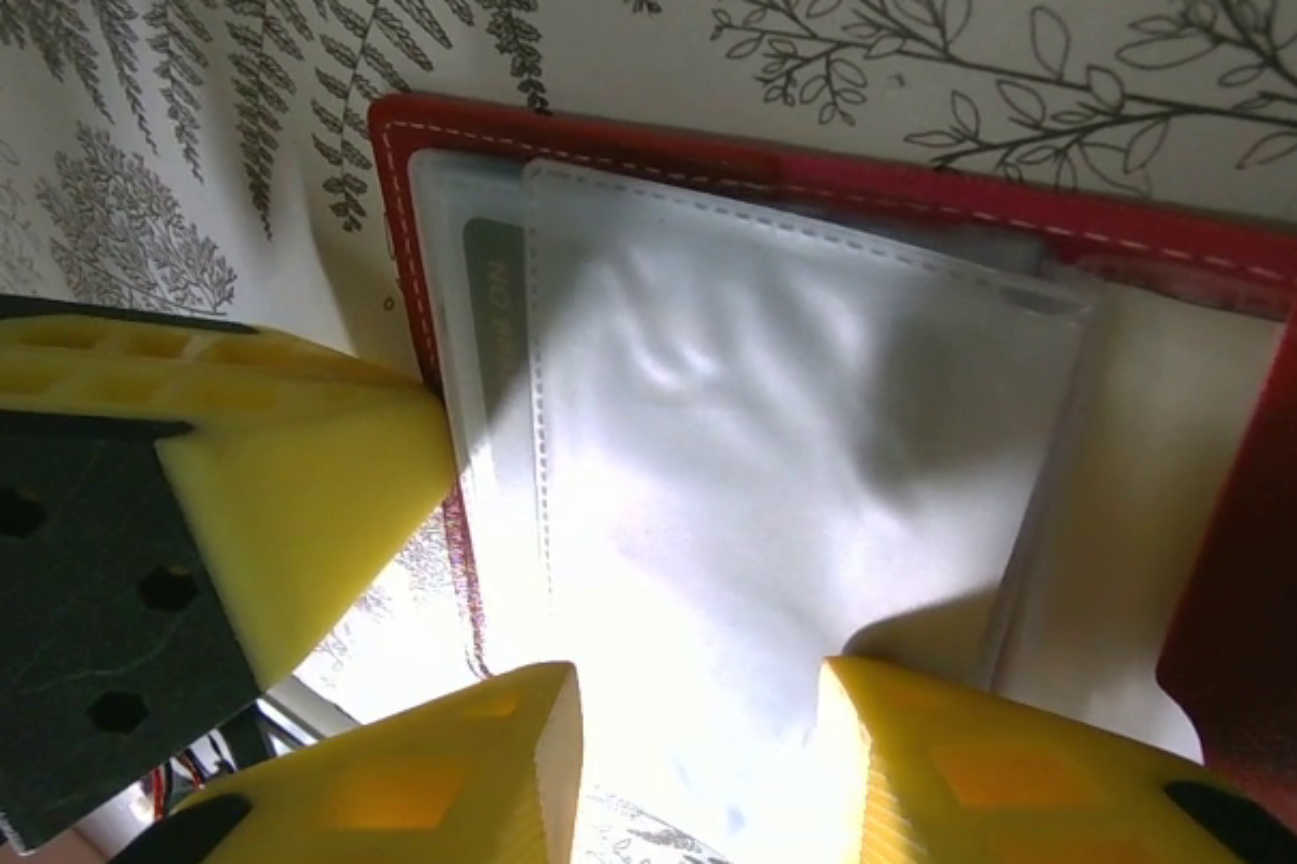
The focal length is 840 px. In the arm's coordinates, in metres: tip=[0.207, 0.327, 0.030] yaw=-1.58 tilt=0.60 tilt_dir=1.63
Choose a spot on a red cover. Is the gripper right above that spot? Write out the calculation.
Red cover: pixel (1265, 665)
Where the gripper would land: (752, 640)
Error right in the picture ≈ 0.049 m
Error up in the picture ≈ 0.018 m (as if seen from straight overhead; perspective puts the point's pixel below the landing spot)
Picture right, in the arm's axes = (cos(yaw), sin(yaw)) = (cos(-1.58), sin(-1.58)) = (-0.009, -1.000)
Picture up, in the arm's axes = (-sin(yaw), cos(yaw)) = (1.000, -0.009)
Move = error right * picture right + error up * picture up = 0.049 * (-0.009, -1.000) + 0.018 * (1.000, -0.009) = (0.018, -0.049) m
New position = tip + move = (0.207, 0.327) + (0.018, -0.049) = (0.225, 0.278) m
Distance to move = sqrt(0.018^2 + (-0.049)^2) = 0.052 m
Lined up (within 0.02 m)? 0.052 >= 0.02, so no
